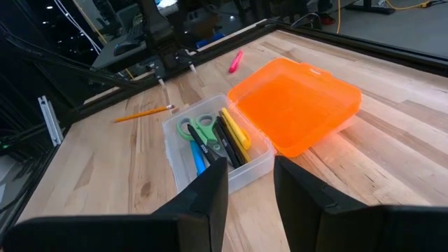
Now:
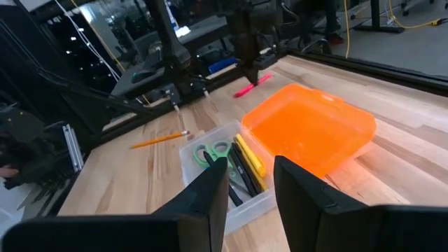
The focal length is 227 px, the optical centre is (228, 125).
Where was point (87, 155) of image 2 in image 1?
[67, 130]
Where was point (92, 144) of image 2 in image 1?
[72, 118]
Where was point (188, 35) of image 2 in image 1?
[174, 5]
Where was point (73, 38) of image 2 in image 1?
[49, 7]
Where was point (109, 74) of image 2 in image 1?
[90, 47]
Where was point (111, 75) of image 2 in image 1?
[92, 47]
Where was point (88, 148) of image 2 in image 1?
[68, 122]
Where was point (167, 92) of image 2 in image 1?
[152, 65]
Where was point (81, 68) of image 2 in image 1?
[60, 41]
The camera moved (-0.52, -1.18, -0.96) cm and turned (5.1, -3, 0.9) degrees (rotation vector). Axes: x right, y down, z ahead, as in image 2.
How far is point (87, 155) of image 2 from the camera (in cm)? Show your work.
In image 1: (67, 130)
Lens distortion: small
With the camera's turn undone = (67, 130) rotated by (-5.1, 3, -0.9) degrees = (84, 152)
Disparity in x = 84 − 87 = -3 px, too small to triangulate
Depth by eye ≈ 70.3 cm
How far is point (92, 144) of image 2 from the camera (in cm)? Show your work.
In image 1: (72, 118)
Lens distortion: small
With the camera's turn undone = (72, 118) rotated by (-5.1, 3, -0.9) degrees = (89, 140)
Disparity in y = 140 − 144 = -4 px, too small to triangulate
Depth by eye ≈ 72.5 cm
